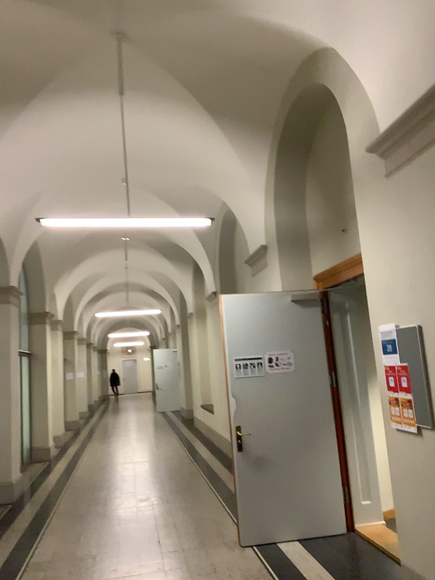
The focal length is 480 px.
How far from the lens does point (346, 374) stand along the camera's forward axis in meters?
4.87

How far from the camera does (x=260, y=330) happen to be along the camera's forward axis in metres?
4.78

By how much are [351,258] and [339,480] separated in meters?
2.15

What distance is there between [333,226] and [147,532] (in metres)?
3.46

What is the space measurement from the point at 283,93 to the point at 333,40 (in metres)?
1.44

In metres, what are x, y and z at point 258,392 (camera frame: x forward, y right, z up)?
(4.68, 0.41, -1.05)

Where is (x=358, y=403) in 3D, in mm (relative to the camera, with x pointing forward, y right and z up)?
(4852, 1425, -1204)

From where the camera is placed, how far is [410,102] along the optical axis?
9.04ft

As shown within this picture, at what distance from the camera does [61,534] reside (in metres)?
4.70

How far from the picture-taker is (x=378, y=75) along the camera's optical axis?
9.90 ft

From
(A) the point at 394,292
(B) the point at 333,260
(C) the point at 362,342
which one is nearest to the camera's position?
(A) the point at 394,292

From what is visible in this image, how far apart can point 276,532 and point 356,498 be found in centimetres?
85

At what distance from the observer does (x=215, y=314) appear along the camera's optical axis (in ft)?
16.0

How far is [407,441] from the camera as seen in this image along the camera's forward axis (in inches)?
118

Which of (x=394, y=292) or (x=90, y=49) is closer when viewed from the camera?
(x=394, y=292)

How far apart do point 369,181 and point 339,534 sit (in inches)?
125

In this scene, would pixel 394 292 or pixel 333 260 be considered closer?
pixel 394 292

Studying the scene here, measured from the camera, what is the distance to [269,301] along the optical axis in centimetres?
487

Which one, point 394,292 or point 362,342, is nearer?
point 394,292

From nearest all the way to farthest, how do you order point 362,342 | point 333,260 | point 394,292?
point 394,292
point 333,260
point 362,342

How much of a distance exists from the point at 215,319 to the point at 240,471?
146 centimetres

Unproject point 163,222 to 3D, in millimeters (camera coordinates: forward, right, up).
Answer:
(4328, -479, 554)

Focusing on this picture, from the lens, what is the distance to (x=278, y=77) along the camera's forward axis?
4688 millimetres
